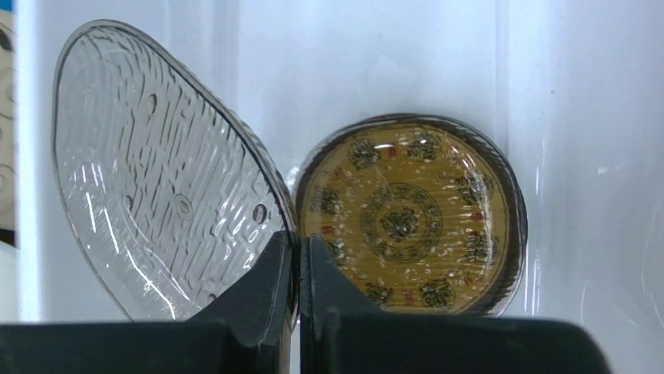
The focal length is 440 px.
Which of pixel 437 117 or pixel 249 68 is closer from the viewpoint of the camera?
pixel 437 117

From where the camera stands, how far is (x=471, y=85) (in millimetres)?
305

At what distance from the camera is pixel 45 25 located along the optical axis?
227 millimetres

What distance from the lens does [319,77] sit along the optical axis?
32.8cm

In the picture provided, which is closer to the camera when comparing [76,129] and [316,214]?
[76,129]

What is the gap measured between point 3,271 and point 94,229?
317 mm

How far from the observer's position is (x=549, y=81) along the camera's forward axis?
29.7 centimetres

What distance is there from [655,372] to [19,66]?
41.6 cm

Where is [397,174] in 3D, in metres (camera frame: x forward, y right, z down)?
(0.296, 0.042, -0.008)

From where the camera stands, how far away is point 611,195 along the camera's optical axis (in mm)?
291

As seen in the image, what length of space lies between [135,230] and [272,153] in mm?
179

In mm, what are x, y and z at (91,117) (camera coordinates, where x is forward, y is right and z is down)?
(163, -94, -27)

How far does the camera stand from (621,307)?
0.953ft

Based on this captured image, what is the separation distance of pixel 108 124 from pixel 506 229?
0.783ft

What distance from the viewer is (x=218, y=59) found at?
1.125 feet

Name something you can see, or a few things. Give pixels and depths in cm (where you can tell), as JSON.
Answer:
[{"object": "plastic bin", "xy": [599, 101], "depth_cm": 29.1}, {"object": "glass plate", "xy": [161, 176]}]

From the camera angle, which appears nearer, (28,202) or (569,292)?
(28,202)

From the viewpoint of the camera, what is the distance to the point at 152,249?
0.164m
